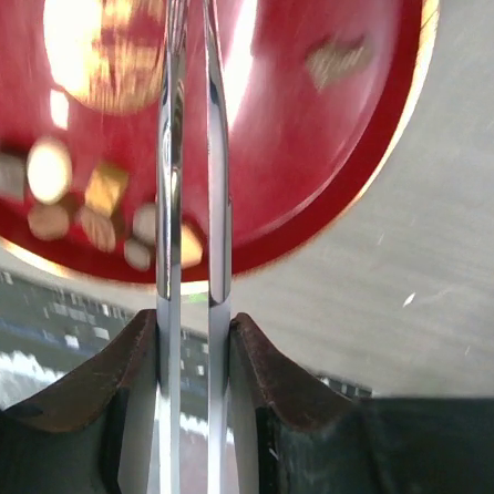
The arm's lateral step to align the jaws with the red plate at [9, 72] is 4 inches to the left.
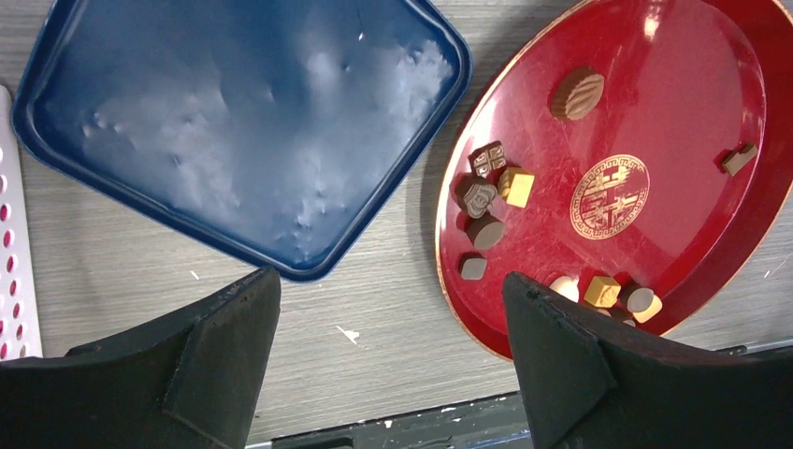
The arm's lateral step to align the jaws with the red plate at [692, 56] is 8 inches to the right.
